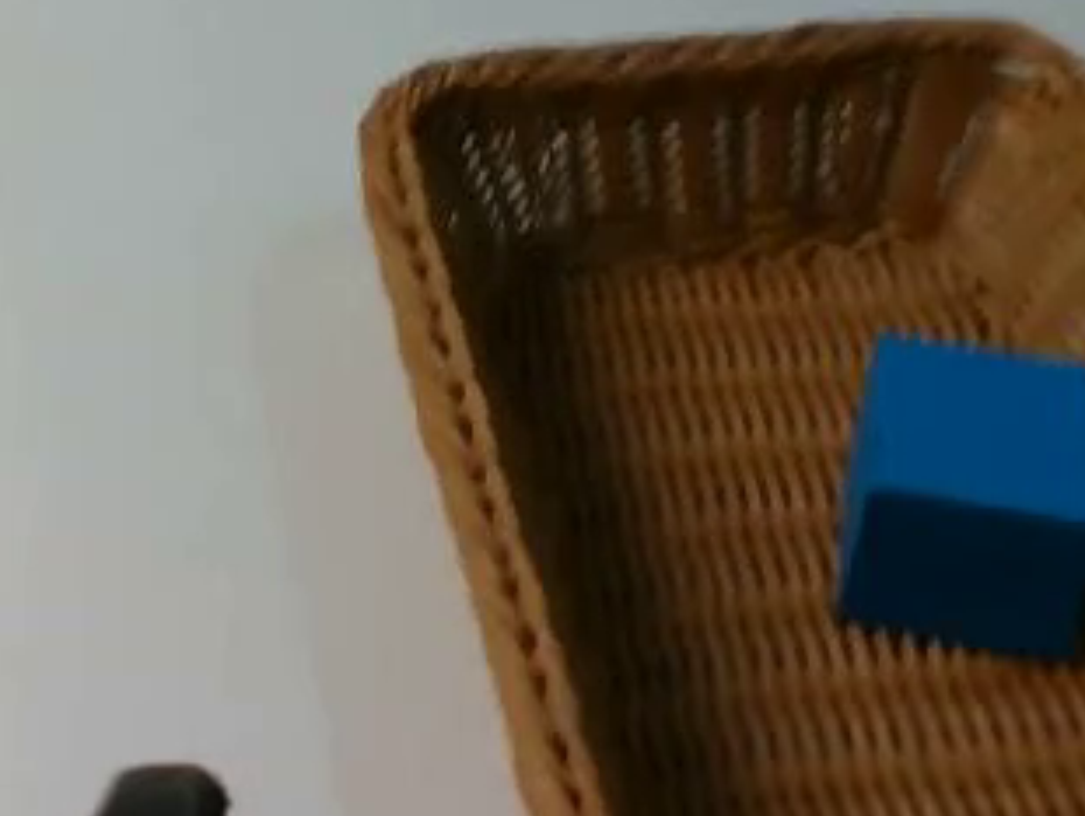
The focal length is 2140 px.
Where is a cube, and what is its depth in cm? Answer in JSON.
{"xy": [971, 488], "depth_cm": 46.0}
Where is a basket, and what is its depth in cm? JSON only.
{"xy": [432, 362], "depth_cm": 48.9}
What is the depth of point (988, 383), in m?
0.484
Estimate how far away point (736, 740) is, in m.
0.477
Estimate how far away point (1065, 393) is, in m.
0.481
